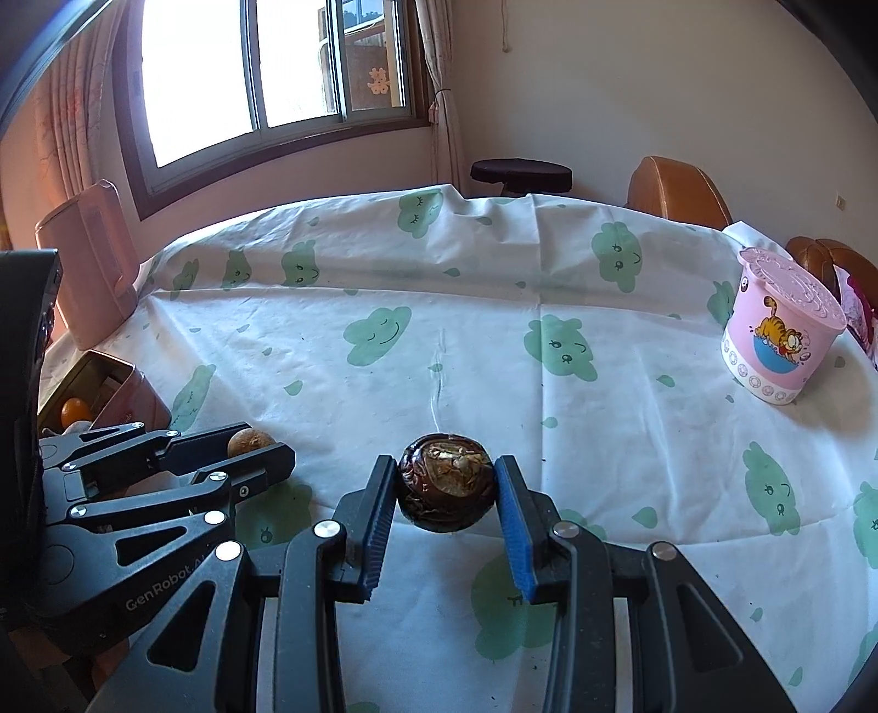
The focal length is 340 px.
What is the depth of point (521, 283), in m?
0.252
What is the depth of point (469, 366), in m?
0.197
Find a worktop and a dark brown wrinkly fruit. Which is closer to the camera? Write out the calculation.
Worktop: at (494, 351), depth: about 20.6 cm
Dark brown wrinkly fruit: at (446, 481), depth: about 10.6 cm
Compare the depths: 10.6 < 20.6
Closer: dark brown wrinkly fruit
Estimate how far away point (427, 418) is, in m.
0.170
